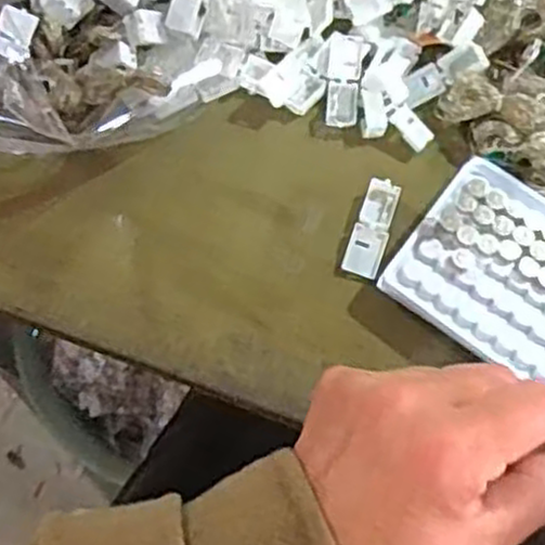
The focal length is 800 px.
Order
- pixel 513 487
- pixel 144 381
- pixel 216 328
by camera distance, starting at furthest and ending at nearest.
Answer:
pixel 144 381 → pixel 216 328 → pixel 513 487

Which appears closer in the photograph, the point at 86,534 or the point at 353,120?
the point at 86,534

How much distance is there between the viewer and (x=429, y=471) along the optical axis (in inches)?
11.08

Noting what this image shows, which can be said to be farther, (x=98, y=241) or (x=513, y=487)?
(x=98, y=241)

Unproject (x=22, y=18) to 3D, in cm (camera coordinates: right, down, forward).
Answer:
(-13.2, -13.4, 41.3)

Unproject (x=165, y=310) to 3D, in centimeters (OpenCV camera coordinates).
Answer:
(-5.6, 1.8, 43.5)

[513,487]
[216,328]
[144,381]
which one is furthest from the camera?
[144,381]

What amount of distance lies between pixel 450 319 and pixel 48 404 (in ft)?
2.212

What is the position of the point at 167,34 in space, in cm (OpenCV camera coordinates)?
(-6.2, -14.0, 45.7)

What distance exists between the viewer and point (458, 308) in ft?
1.364

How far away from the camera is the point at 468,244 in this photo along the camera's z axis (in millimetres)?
423

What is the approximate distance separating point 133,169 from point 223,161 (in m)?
0.052

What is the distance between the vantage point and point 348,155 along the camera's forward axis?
1.526ft

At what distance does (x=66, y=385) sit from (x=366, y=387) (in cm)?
70.8

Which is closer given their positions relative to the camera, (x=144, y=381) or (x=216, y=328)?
(x=216, y=328)

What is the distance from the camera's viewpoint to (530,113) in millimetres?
435

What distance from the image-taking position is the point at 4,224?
452 millimetres

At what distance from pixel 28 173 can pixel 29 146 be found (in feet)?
0.159

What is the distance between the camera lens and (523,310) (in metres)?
0.416

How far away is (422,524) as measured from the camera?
0.290 m

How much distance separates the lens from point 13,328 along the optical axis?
0.986 meters

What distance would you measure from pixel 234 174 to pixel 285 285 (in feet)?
0.239

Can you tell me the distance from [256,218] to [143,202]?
0.212 feet
